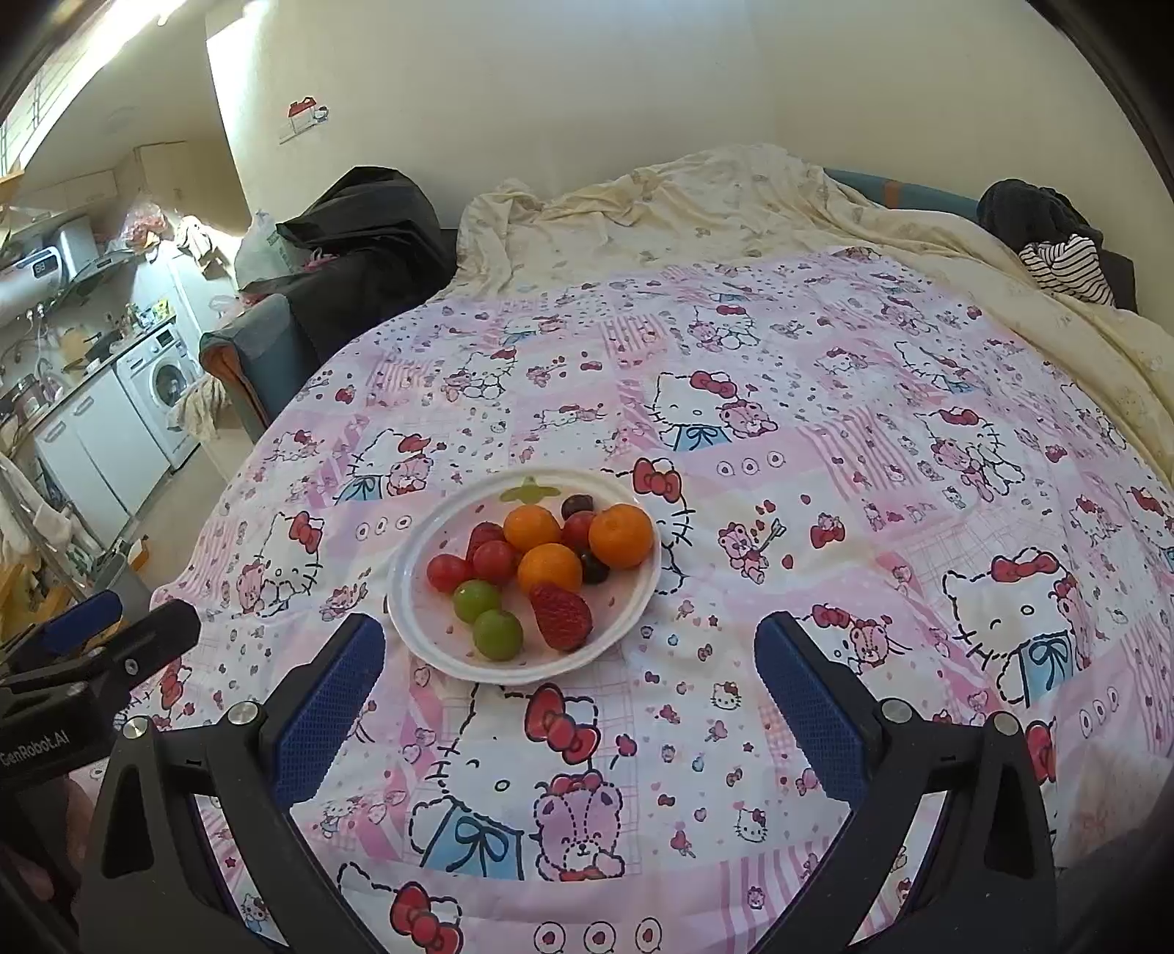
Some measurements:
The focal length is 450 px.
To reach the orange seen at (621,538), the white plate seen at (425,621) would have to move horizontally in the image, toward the right.
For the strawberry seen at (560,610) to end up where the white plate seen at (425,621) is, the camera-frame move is 9.6 cm left, 2.0 cm down and 3.5 cm forward.
